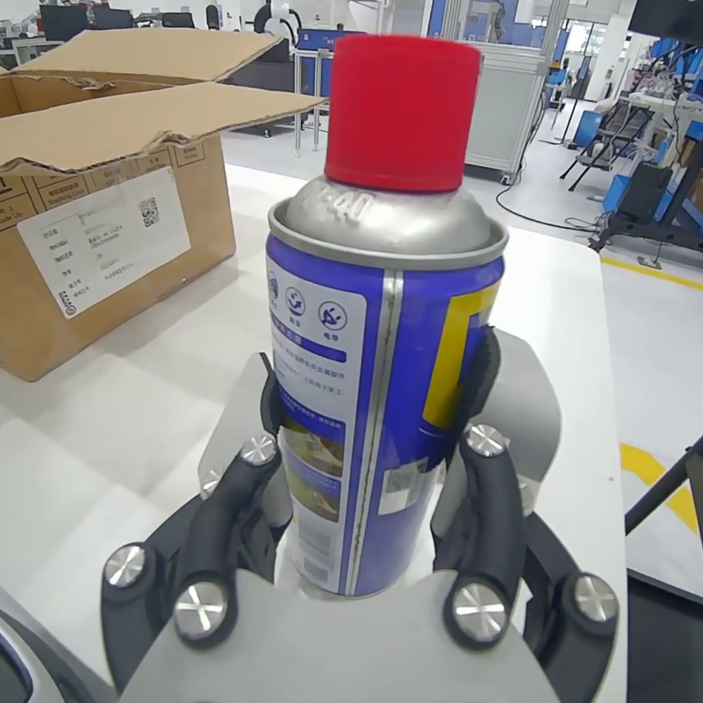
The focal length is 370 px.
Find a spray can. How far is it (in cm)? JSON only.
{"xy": [383, 274], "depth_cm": 7.8}
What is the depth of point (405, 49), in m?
0.067
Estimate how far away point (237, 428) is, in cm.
9.3
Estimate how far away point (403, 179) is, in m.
0.080
